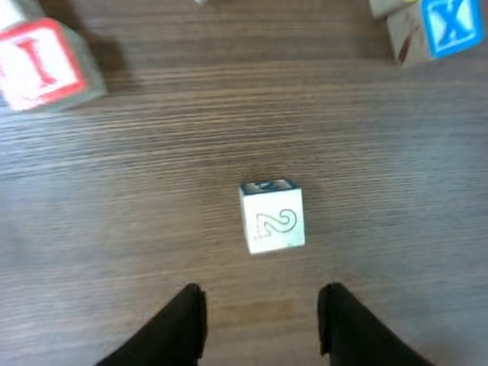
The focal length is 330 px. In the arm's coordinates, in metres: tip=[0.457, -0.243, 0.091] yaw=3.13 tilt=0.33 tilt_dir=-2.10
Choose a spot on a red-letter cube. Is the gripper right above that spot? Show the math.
Red-letter cube: at (38, 62)
Where the gripper would land: (241, 223)
Offset right in the picture ~ -0.085 m
Offset up in the picture ~ 0.075 m
Picture right, in the arm's axes = (cos(yaw), sin(yaw)) = (cos(3.13), sin(3.13)) = (-1.000, 0.012)
Picture up, in the arm's axes = (-sin(yaw), cos(yaw)) = (-0.012, -1.000)
Move = offset right * picture right + offset up * picture up = -0.085 * (-1.000, 0.012) + 0.075 * (-0.012, -1.000) = (0.084, -0.076) m
Goal = tip + move = (0.457, -0.243) + (0.084, -0.076) = (0.541, -0.319) m
Length of the move = sqrt(0.084**2 + (-0.076)**2) = 0.113 m
Lined up (within 0.02 m)? 0.113 >= 0.02, so no
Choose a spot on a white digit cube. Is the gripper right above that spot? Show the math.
White digit cube: at (273, 216)
Where the gripper would land: (241, 223)
Offset right in the picture ~ 0.016 m
Offset up in the picture ~ 0.005 m
Picture right, in the arm's axes = (cos(yaw), sin(yaw)) = (cos(3.13), sin(3.13)) = (-1.000, 0.012)
Picture up, in the arm's axes = (-sin(yaw), cos(yaw)) = (-0.012, -1.000)
Move = offset right * picture right + offset up * picture up = 0.016 * (-1.000, 0.012) + 0.005 * (-0.012, -1.000) = (-0.016, -0.005) m
Goal = tip + move = (0.457, -0.243) + (-0.016, -0.005) = (0.441, -0.248) m
Length of the move = sqrt((-0.016)**2 + (-0.005)**2) = 0.017 m
Lined up (within 0.02 m)? 0.017 < 0.02, so yes
